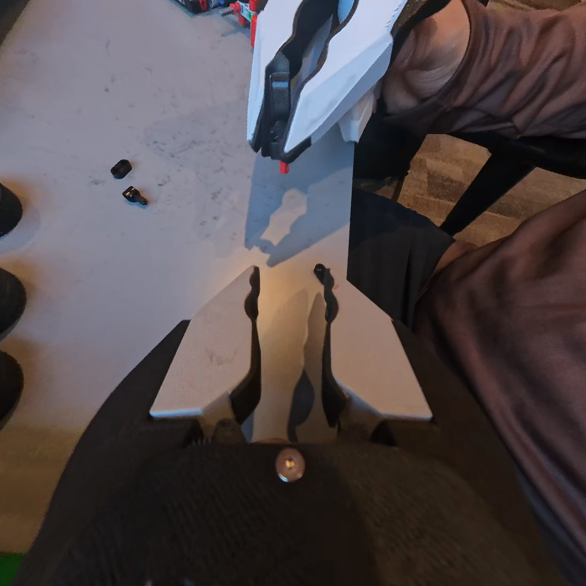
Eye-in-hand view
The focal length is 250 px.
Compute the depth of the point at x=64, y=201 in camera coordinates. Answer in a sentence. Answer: From the viewpoint of this photo, the point at x=64, y=201 is 163 mm away.
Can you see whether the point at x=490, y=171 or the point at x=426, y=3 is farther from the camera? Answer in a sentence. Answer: Between the point at x=490, y=171 and the point at x=426, y=3, the object deeper in the scene is the point at x=490, y=171.
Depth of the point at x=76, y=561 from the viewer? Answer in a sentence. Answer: From the lens, the point at x=76, y=561 is about 39 mm away.
